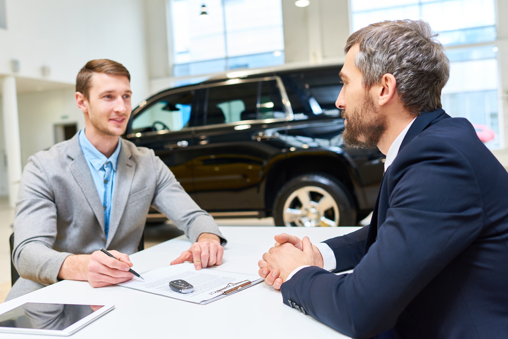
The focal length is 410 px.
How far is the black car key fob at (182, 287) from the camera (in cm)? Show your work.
Endpoints: (169, 286), (193, 286)
Real span ~ 6.0 cm
Apparent span = 193 - 169 = 24 px
Depth = focal length * real span / apparent span = 410 * 6.0 / 24 = 102.5 cm
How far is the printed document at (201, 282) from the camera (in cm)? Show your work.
Endpoints: (116, 285), (263, 279)
Real span ~ 39.9 cm
Apparent span = sqrt((263 - 116)**2 + (285 - 279)**2) = 147 px
Depth = focal length * real span / apparent span = 410 * 39.9 / 147 = 111.3 cm
